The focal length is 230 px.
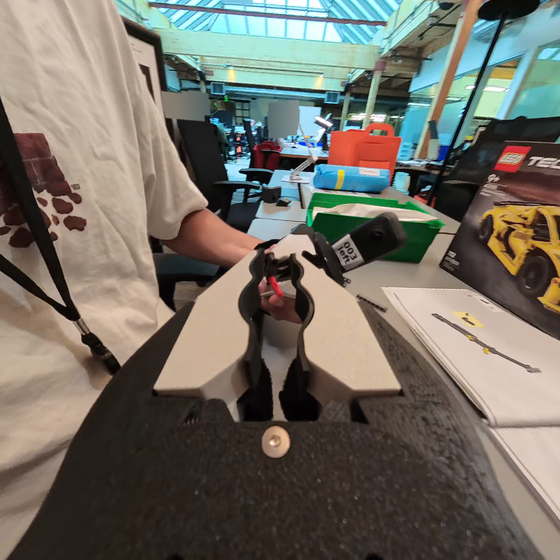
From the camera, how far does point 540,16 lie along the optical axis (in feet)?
12.408

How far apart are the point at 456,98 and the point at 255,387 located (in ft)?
23.150

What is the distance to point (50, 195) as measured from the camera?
18.4cm

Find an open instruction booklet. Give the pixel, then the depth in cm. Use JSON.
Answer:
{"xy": [469, 348], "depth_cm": 33.2}

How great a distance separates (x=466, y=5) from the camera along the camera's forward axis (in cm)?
362.7

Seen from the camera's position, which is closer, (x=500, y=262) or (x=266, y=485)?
(x=266, y=485)

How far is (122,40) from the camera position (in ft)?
0.803

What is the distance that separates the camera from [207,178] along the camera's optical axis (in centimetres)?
126.6

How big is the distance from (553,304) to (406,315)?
21.7 cm

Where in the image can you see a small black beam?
(371, 302)

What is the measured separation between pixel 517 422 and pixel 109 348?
421 millimetres

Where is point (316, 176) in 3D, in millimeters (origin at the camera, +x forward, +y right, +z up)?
(1219, 191, 540)

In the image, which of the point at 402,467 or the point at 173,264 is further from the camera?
the point at 173,264

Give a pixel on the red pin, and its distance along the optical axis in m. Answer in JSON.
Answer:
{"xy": [275, 288], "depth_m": 0.166}

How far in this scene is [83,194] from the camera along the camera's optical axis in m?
0.208

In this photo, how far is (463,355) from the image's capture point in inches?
12.55

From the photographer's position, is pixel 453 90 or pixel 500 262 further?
pixel 453 90

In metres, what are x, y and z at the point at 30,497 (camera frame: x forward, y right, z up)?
(0.176, -0.186, -0.163)

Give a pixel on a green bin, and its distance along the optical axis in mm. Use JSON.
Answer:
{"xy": [421, 241], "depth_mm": 534}

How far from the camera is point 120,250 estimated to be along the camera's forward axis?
0.253 meters

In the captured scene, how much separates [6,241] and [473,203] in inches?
26.65
